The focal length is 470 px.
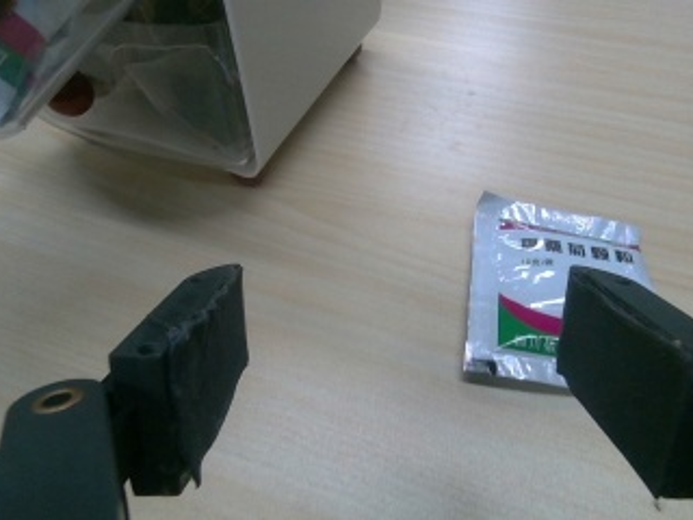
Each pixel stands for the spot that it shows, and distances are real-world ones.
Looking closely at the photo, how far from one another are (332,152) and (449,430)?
0.476ft

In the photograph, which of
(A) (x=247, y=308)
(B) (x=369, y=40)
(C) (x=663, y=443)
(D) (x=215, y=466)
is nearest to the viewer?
(C) (x=663, y=443)

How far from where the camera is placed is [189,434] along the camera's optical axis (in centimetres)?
7.2

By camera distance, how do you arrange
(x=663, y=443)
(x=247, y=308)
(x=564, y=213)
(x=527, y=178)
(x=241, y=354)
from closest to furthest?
(x=663, y=443)
(x=241, y=354)
(x=247, y=308)
(x=564, y=213)
(x=527, y=178)

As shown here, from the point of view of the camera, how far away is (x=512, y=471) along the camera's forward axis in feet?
0.47

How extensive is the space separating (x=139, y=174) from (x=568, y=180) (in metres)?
0.21

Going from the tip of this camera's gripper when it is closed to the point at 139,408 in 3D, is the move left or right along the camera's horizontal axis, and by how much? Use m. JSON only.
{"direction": "left", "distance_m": 0.041}

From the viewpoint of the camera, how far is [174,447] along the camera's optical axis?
6.9cm

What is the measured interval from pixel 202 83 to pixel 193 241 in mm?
66

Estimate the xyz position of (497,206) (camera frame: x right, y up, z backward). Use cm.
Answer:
(6.7, 2.4, -20.7)

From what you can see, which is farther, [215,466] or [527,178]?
[527,178]

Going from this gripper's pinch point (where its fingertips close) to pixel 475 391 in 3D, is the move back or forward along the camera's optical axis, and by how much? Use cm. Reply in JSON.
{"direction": "forward", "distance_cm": 4.7}

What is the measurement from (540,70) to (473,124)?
0.249 ft

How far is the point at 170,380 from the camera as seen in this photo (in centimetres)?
6.7

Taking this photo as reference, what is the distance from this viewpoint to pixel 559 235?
193 mm

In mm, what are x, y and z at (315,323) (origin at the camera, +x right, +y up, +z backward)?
(-12, -24, -176)

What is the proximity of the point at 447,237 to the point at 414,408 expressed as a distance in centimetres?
7.8

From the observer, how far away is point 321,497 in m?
0.14

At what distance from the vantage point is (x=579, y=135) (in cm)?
24.5

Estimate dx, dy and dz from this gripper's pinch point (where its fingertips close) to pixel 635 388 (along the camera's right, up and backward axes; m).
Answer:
(0.036, -0.013, 0.037)

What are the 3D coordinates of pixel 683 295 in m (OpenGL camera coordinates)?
(0.133, -0.014, -0.182)

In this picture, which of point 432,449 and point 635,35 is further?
point 635,35

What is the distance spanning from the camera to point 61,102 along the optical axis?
0.17m

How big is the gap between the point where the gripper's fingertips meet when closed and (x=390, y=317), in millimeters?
67

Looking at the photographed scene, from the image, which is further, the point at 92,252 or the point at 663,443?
the point at 92,252

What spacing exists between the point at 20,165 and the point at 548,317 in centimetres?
25.4

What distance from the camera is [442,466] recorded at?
0.472 feet
